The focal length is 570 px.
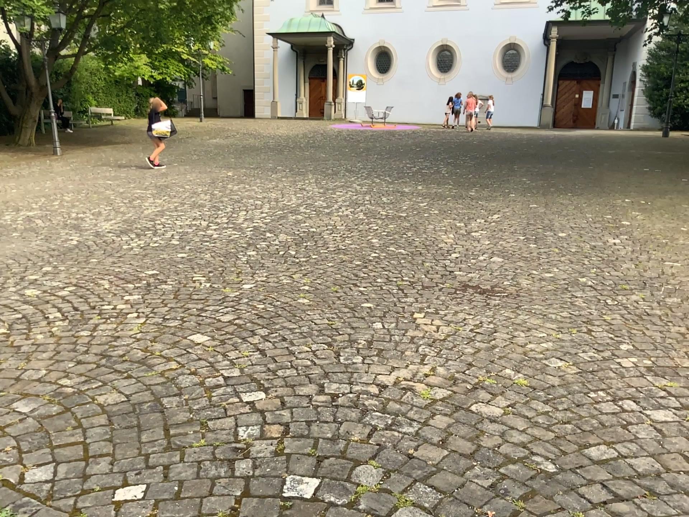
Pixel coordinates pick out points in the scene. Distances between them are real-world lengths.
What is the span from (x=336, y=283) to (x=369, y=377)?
1.68m

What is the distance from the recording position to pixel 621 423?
2.16 m

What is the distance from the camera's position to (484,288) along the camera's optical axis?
163 inches

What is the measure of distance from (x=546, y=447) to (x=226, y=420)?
1.14 m

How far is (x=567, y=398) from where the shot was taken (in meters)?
2.36

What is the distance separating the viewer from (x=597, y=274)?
15.0 ft

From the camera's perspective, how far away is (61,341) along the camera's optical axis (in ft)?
9.43

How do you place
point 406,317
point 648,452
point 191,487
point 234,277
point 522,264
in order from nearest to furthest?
point 191,487 < point 648,452 < point 406,317 < point 234,277 < point 522,264

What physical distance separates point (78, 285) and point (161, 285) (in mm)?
557

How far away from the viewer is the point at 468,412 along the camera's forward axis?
223 cm

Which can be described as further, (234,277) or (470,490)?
(234,277)

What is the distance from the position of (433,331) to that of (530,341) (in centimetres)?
51

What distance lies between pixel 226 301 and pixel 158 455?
1.84 meters

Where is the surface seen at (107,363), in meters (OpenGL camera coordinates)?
(-1.05, -0.48, -2.61)

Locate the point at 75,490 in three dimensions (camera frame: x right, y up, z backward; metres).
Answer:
(-0.76, -0.66, -1.64)

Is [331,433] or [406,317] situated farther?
[406,317]

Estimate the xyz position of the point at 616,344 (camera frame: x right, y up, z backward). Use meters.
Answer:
(1.46, -0.45, -3.02)

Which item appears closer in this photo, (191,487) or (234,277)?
(191,487)

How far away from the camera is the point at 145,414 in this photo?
2.13m

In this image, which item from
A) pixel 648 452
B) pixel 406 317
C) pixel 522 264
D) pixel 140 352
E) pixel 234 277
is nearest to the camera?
pixel 648 452

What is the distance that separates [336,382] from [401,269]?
223 centimetres

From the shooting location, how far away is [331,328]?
3189mm

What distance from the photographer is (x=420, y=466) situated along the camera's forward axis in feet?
6.02
